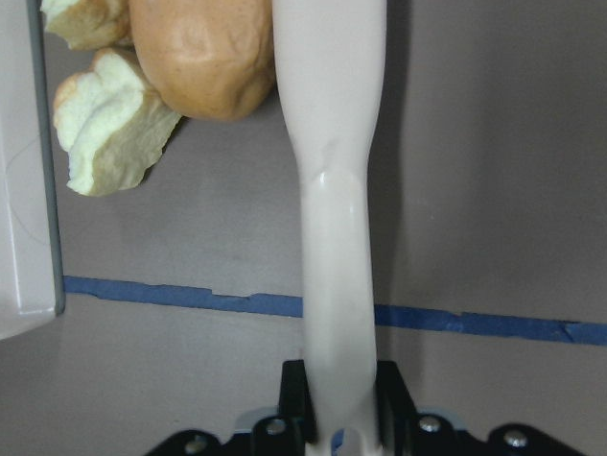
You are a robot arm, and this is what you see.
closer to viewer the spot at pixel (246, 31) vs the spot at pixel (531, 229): the spot at pixel (246, 31)
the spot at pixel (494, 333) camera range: 204 millimeters
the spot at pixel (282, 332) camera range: 214 millimeters
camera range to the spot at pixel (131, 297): 220 millimeters
